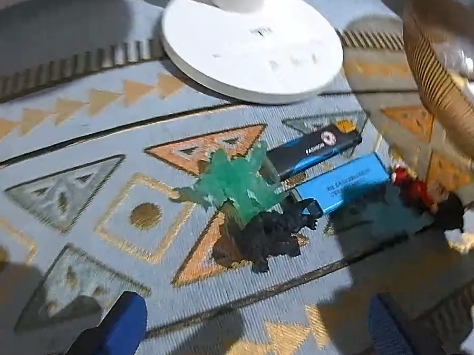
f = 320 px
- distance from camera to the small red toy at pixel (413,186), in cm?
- Depth: 21.8 cm.
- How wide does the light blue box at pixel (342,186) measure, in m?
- 0.026 m
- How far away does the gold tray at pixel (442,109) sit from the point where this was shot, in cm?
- It's about 22.7 cm away.
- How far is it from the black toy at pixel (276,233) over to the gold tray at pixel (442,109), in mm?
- I'd say 179 mm.
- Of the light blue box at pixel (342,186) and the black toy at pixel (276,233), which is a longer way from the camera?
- Looks like the light blue box.
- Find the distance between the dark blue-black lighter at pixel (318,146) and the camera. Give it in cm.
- Somewhere near 21.8 cm.
